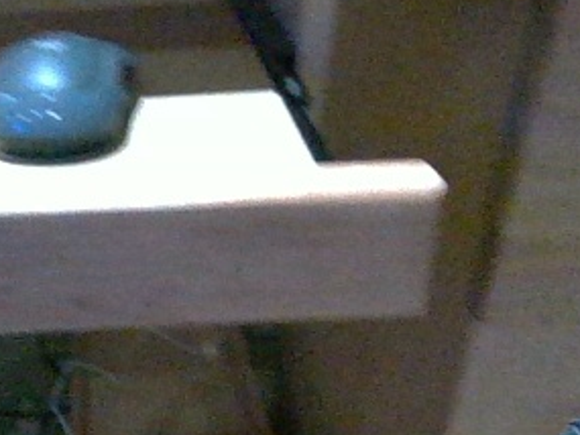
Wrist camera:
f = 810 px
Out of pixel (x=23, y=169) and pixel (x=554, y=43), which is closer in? Pixel (x=23, y=169).
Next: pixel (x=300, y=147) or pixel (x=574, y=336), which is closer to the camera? Pixel (x=300, y=147).
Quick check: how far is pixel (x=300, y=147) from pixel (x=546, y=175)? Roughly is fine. 190 mm.
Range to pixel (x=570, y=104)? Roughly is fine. 430 mm.
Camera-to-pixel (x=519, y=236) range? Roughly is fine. 466 mm.
